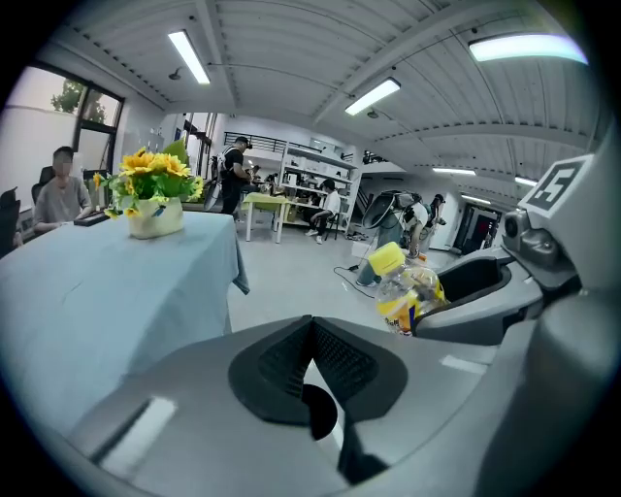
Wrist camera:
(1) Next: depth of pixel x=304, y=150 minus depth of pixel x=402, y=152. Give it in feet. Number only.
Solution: -2.3
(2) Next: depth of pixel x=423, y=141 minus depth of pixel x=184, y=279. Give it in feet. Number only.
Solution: 7.6
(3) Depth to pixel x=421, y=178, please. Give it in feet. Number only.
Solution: 14.4
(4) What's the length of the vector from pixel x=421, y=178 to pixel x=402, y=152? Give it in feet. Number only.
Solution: 5.4
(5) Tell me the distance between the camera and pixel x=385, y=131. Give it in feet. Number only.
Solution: 9.3
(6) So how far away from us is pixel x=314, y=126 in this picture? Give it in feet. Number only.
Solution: 10.2
